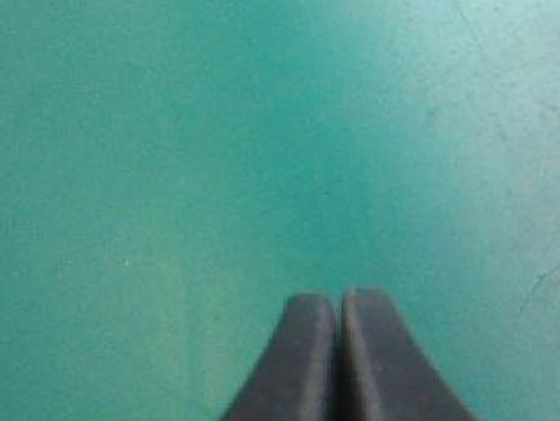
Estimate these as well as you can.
What depth would a depth sensor at the camera report for pixel (136, 219)?
A: 29.8 cm B: 21.0 cm C: 42.4 cm
-> C
What is the depth value of pixel (367, 154)?
A: 7.5 cm B: 22.6 cm C: 13.0 cm D: 39.1 cm
-> D
distance camera pixel (326, 253)
A: 37.5 cm B: 12.9 cm C: 18.4 cm D: 26.3 cm
-> A
How far does the camera sit from pixel (333, 277)?
A: 5.0 cm B: 36.9 cm C: 18.9 cm D: 9.7 cm
-> B
Estimate depth: pixel (557, 187).
A: 75.0 cm B: 346.1 cm C: 161.1 cm D: 34.9 cm
-> D
